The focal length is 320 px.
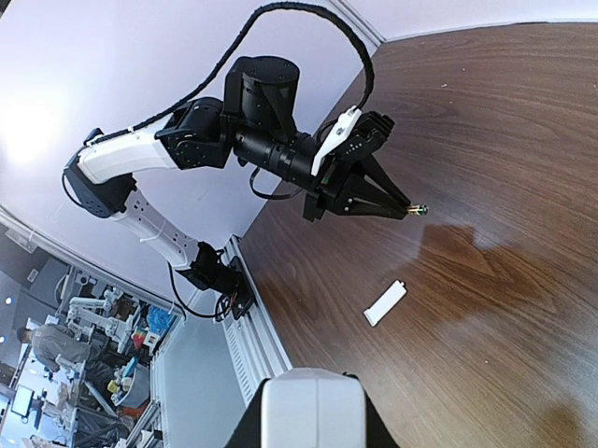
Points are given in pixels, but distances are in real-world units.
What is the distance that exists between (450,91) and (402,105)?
11.2cm

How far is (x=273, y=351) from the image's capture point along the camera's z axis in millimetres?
506

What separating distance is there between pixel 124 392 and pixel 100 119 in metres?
1.678

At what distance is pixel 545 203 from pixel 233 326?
1.994 ft

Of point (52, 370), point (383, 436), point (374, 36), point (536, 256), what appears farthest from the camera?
point (52, 370)

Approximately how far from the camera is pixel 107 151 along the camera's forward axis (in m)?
0.360

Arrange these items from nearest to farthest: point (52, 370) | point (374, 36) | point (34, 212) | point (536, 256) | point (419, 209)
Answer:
point (536, 256)
point (419, 209)
point (34, 212)
point (374, 36)
point (52, 370)

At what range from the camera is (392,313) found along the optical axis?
14.50 inches

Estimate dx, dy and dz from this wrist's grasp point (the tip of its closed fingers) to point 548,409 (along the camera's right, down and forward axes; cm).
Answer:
(20.5, 10.4, 8.7)

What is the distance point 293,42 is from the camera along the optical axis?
76.9cm

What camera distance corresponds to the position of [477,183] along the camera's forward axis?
1.170 feet

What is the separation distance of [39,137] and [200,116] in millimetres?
638

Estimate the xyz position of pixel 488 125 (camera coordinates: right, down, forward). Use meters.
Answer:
(0.259, -0.136, 0.379)

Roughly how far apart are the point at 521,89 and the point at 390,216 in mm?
286

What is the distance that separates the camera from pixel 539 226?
0.267m

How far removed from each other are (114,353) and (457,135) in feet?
12.091

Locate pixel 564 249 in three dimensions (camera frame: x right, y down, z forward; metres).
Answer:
(0.254, 0.027, 0.234)

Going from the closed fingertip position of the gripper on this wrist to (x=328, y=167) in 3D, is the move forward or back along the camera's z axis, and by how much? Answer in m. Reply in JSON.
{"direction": "forward", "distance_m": 0.215}

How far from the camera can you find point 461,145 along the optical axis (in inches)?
15.96

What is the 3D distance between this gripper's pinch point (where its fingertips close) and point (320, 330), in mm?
372

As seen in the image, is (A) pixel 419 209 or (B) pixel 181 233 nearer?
(A) pixel 419 209

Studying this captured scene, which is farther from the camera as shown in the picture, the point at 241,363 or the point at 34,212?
the point at 34,212

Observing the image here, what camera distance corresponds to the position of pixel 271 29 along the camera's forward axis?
0.737m

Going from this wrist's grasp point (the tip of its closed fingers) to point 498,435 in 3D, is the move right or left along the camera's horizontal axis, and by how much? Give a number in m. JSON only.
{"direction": "right", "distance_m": 0.172}

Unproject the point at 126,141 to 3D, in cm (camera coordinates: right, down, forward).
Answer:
(-22.3, -10.2, 34.8)

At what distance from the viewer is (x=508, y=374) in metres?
0.225
